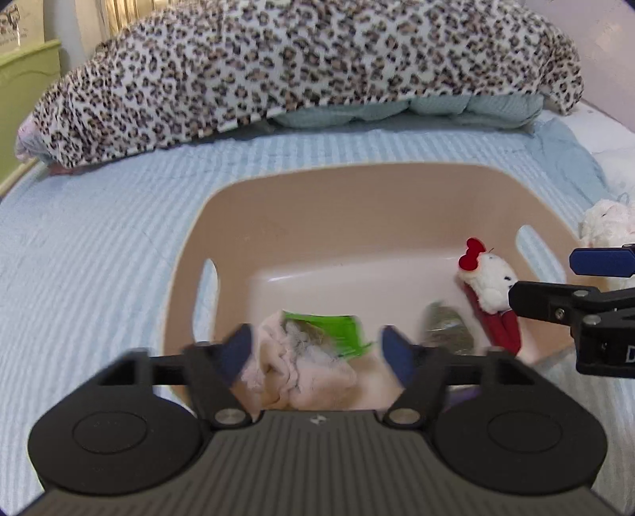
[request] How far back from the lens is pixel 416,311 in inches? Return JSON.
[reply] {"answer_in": 10.8}
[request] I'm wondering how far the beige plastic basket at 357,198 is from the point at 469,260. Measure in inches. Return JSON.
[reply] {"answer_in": 5.1}
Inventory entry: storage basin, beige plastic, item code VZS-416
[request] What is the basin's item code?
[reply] VZS-416
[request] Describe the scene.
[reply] A beige plastic basin with cut-out handles sits on a bed with a light blue cover, holding a pale pink cloth, a bright green item and a red and white plush toy. Behind it lies a leopard-print fabric bundle or pillow. Black gripper parts with dark blue pads fill the foreground.
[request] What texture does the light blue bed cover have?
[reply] It has a ribbed texture with fine parallel lines.
